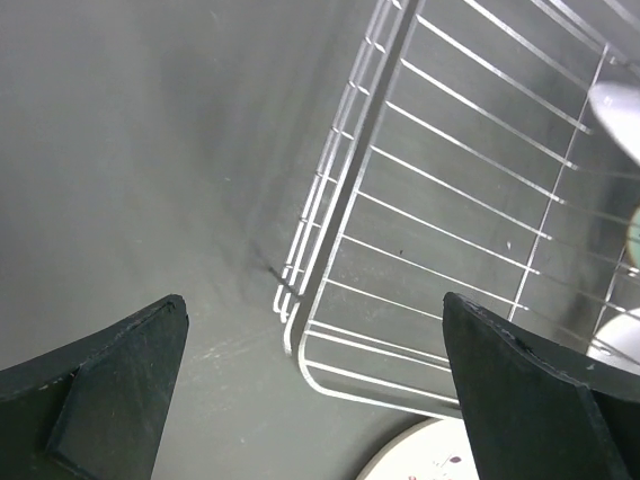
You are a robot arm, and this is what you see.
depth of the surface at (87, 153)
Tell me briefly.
240 mm.
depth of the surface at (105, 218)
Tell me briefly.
247 mm.
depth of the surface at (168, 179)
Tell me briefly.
259 mm.
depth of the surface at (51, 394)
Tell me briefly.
74 mm.
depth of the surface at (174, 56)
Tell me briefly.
252 mm.
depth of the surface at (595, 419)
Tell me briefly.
67 mm.
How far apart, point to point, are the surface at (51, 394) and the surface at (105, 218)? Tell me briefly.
About 193 mm.
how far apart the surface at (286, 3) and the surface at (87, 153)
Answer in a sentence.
They're about 150 mm apart.
